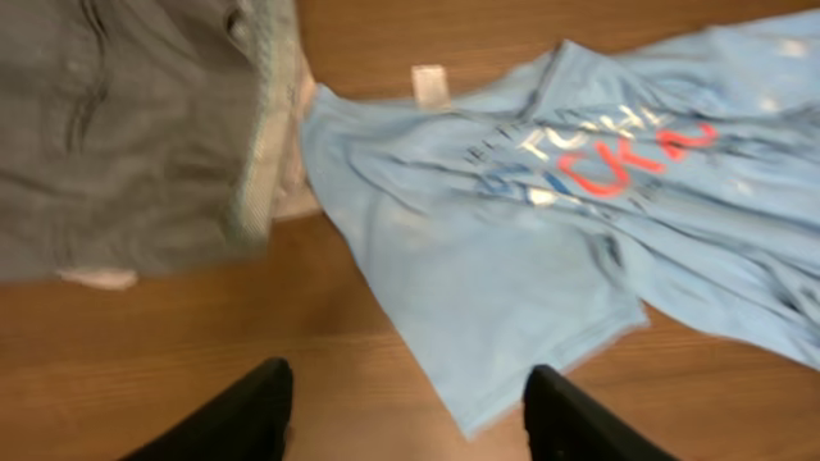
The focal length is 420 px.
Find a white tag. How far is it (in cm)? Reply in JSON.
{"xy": [431, 90], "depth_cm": 36.4}
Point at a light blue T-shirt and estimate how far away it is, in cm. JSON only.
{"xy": [605, 187], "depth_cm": 37.5}
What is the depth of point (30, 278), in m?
0.245
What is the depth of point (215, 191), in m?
0.265
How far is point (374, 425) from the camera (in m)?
0.373
